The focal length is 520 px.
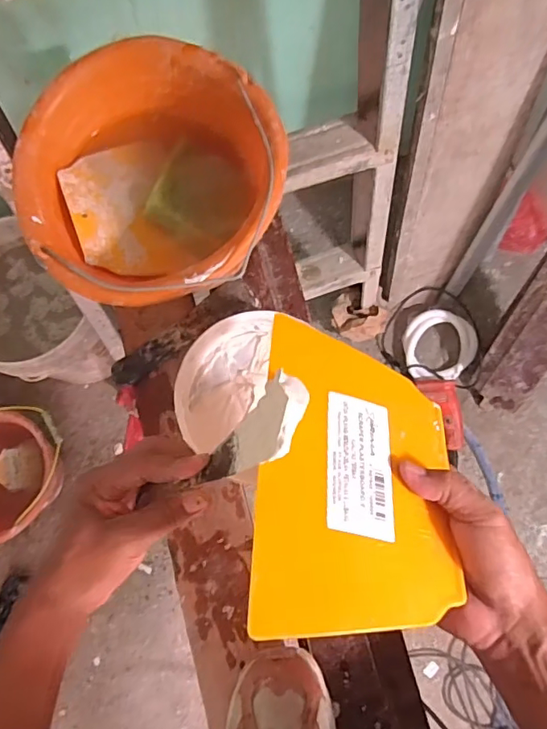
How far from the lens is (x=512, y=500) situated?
4.113 ft

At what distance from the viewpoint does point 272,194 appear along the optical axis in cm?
44.9

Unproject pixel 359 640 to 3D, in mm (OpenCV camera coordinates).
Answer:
(90, 290, 548)

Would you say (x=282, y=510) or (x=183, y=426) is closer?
(x=282, y=510)

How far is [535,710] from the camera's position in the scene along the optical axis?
1.083 ft

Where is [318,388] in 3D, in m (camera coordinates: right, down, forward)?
(0.032, 0.017, 0.377)

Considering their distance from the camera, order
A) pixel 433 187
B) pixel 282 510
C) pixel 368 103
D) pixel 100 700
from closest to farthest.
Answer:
pixel 282 510, pixel 368 103, pixel 433 187, pixel 100 700

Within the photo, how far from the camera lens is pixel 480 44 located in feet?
2.376

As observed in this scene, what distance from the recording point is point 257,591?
286 millimetres

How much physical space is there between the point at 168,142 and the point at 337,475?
0.415m

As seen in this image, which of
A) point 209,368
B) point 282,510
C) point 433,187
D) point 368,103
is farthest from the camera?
point 433,187

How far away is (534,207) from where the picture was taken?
4.310ft

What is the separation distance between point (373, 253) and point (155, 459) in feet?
2.352

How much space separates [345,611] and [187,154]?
1.558ft

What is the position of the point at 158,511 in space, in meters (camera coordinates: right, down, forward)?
(-0.084, 0.107, 0.381)

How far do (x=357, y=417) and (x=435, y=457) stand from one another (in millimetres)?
72

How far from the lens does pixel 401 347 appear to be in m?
1.323

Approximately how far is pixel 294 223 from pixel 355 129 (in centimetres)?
66.2

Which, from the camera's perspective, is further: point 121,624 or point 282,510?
point 121,624

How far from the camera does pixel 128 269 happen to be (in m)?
0.521

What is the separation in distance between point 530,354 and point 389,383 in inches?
31.21

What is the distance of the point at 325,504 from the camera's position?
33.0cm

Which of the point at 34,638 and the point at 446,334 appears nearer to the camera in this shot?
the point at 34,638
